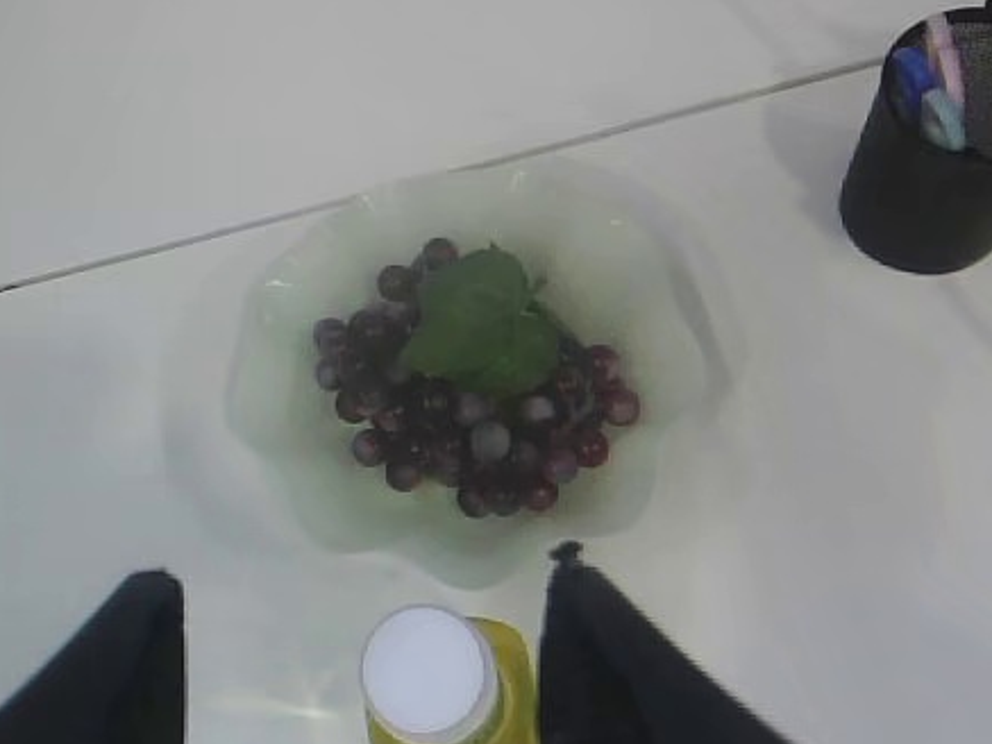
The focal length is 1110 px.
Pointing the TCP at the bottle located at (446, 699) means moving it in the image down.
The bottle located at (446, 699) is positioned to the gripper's right.
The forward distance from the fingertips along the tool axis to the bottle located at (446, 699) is 17 centimeters.
